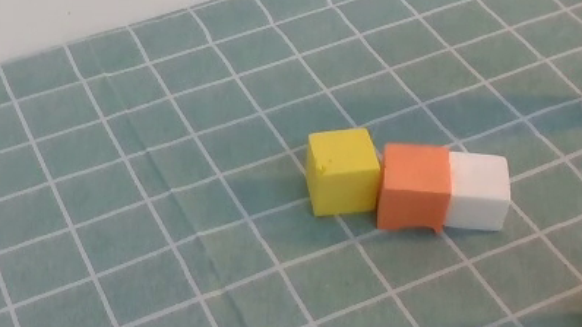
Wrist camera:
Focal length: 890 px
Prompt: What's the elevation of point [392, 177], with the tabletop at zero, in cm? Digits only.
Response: 3.8

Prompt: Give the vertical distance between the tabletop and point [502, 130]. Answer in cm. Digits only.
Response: 0.0

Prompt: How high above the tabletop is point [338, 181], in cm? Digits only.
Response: 3.0

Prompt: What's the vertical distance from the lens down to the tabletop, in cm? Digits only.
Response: 39.6

